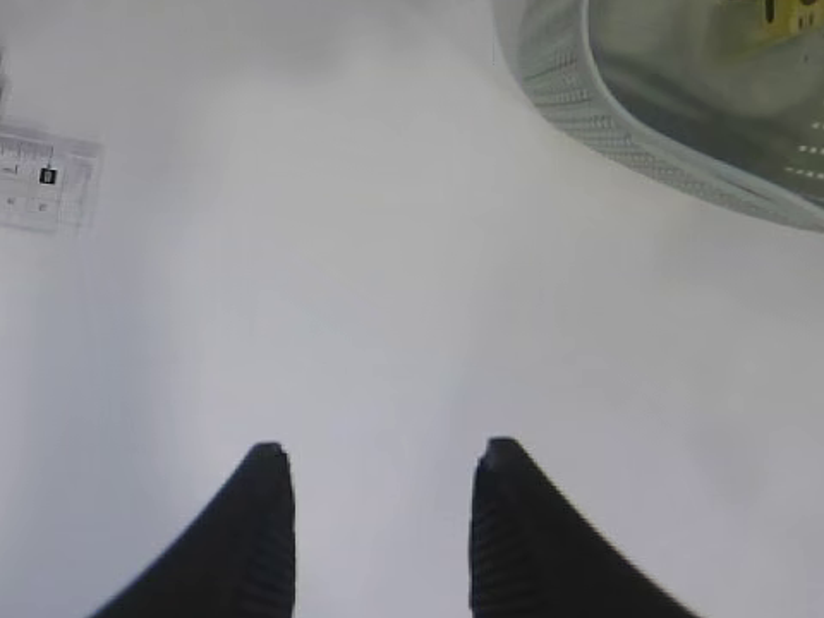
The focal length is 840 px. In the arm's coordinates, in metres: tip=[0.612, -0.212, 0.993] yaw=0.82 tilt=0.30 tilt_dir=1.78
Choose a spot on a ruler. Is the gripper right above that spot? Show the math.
Ruler: pixel (9, 175)
Going straight down, the gripper lands at: (276, 260)
Offset right in the picture: about -0.089 m
Offset up in the picture: about 0.032 m
Picture right, in the arm's axes = (cos(yaw), sin(yaw)) = (cos(0.82), sin(0.82)) = (0.682, 0.731)
Picture up, in the arm's axes = (-sin(yaw), cos(yaw)) = (-0.731, 0.682)
Move = offset right * picture right + offset up * picture up = -0.089 * (0.682, 0.731) + 0.032 * (-0.731, 0.682) = (-0.084, -0.043) m
New position = tip + move = (0.612, -0.212) + (-0.084, -0.043) = (0.528, -0.255) m
Length of the move = sqrt((-0.084)^2 + (-0.043)^2) = 0.094 m
Lined up (within 0.02 m)? 0.094 >= 0.02, so no
